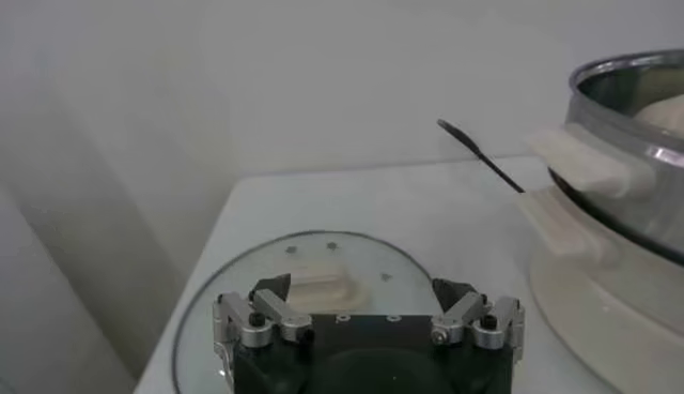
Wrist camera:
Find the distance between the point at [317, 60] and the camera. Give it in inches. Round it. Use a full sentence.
The point at [317, 60] lies at roughly 21 inches from the camera.
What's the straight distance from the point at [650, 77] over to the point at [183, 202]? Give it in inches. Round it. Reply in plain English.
Straight-line distance, the point at [650, 77] to the point at [183, 202]: 27 inches.
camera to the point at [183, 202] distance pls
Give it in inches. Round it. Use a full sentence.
From the viewpoint of this photo, the point at [183, 202] is 26 inches away.
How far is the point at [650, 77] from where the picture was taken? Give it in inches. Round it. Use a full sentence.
The camera sees the point at [650, 77] at a depth of 13 inches.
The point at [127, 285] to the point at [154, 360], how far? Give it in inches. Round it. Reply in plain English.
Straight-line distance, the point at [127, 285] to the point at [154, 360]: 20 inches.
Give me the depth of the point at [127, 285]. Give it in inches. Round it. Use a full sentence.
In camera coordinates, the point at [127, 285] has a depth of 30 inches.
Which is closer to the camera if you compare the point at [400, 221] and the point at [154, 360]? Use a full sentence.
Weighing the point at [400, 221] against the point at [154, 360] for camera distance, the nearer is the point at [154, 360].
